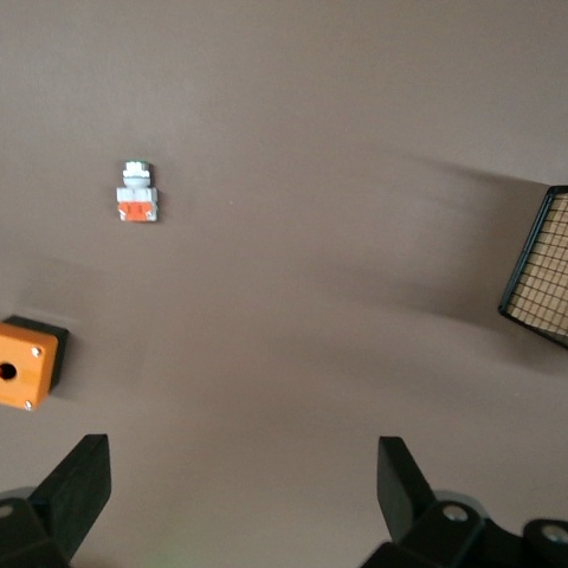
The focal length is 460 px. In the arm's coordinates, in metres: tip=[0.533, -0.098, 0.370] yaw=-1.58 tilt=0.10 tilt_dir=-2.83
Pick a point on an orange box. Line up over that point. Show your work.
Orange box: at (7, 367)
Going straight down, the gripper lands at: (252, 282)
Gap right in the image ≈ -0.270 m
Gap up in the image ≈ -0.078 m
Image right, in the arm's axes = (cos(yaw), sin(yaw)) = (cos(-1.58), sin(-1.58)) = (-0.009, -1.000)
Image up, in the arm's axes = (-sin(yaw), cos(yaw)) = (1.000, -0.009)
Move = gap right × image right + gap up × image up = -0.270 × (-0.009, -1.000) + (-0.078) × (1.000, -0.009) = (-0.076, 0.271) m
Target = tip + move = (0.533, -0.098) + (-0.076, 0.271) = (0.457, 0.173) m
Length of the move = √((-0.076)² + 0.271²) = 0.281 m
Lined up before moving (within 0.02 m)? 0.281 ≥ 0.02, so no
